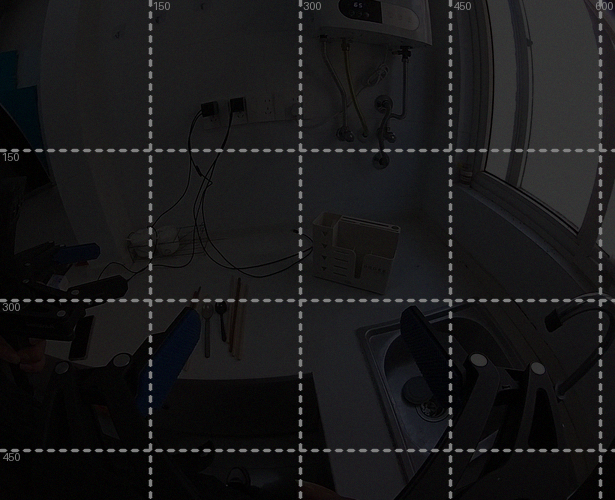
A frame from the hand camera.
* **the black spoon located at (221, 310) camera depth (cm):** 58.8
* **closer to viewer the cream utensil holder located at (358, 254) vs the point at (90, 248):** point at (90, 248)
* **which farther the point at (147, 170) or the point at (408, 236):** point at (408, 236)
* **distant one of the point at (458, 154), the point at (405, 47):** point at (458, 154)
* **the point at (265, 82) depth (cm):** 61.6
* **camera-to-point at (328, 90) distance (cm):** 65.8
